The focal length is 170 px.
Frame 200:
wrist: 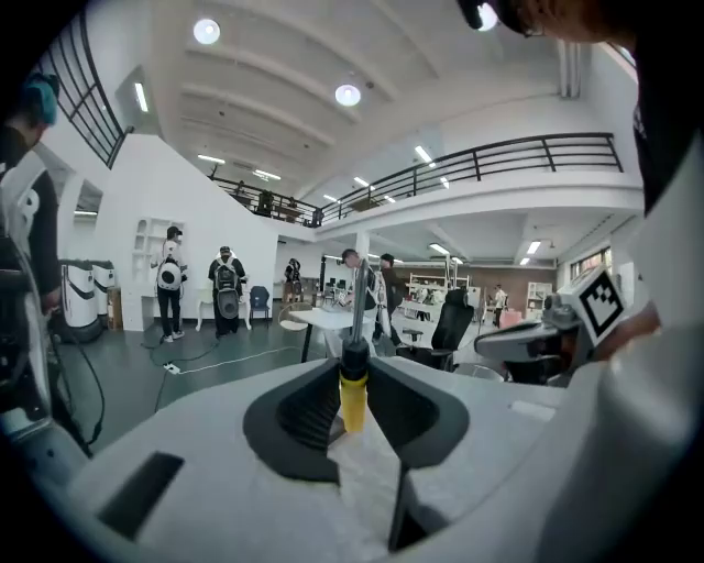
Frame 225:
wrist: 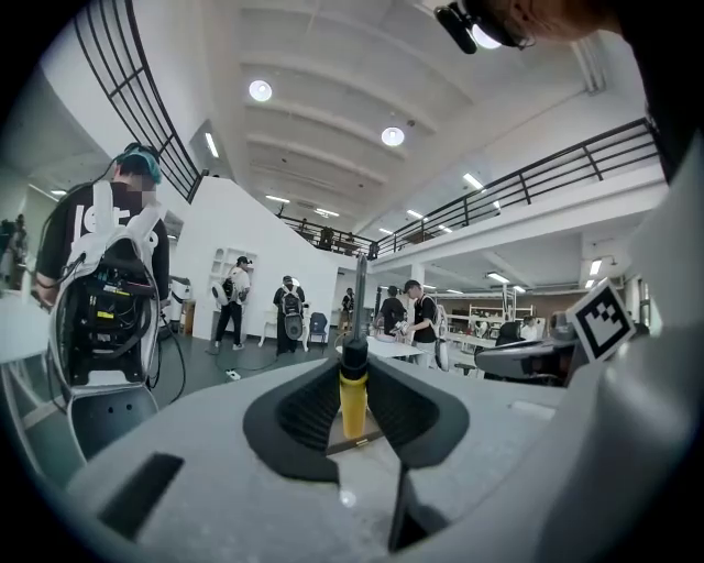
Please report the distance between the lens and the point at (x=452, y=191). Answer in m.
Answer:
~5.33 metres
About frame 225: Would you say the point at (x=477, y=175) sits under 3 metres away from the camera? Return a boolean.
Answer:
False
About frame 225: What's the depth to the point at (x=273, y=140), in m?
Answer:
~4.54 metres
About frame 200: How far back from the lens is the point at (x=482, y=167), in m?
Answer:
~2.21 metres
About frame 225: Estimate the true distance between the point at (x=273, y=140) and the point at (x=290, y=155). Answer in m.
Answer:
~0.87 metres
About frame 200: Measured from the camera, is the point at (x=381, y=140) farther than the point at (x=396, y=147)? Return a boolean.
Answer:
False
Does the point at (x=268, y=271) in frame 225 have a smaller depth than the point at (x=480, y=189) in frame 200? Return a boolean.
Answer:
False
